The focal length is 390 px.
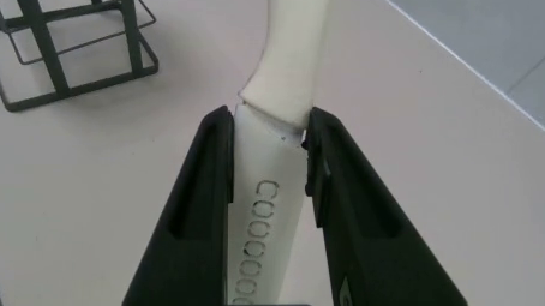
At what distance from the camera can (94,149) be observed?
337 mm

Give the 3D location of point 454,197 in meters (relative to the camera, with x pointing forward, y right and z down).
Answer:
(0.404, 0.178, 0.043)

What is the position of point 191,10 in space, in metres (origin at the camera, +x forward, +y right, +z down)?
(0.466, -0.101, -0.176)

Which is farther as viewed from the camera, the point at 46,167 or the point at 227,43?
the point at 227,43

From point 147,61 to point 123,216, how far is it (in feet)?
0.587

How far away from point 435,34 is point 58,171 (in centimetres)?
48.5

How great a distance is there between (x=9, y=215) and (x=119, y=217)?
82 mm

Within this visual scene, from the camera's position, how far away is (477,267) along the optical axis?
1.209ft

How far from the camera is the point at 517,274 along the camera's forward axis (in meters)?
0.375

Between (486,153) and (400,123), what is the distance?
99 mm

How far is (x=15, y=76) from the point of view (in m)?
0.357

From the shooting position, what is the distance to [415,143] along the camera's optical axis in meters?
0.431

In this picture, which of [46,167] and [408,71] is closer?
[46,167]

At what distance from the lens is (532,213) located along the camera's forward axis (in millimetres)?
415

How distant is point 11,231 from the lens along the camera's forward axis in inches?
11.10

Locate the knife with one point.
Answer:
[279, 179]

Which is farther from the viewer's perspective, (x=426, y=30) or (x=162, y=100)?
(x=426, y=30)

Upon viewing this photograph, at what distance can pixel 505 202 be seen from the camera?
41.5 centimetres
